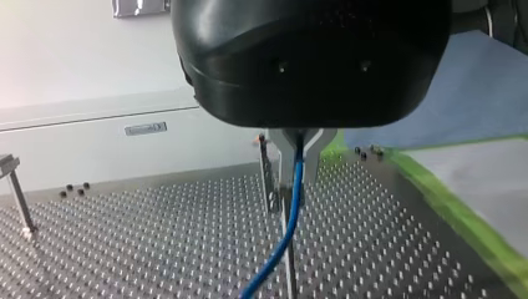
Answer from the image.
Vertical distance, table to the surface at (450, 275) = 0.0 cm
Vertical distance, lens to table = 24.6 cm
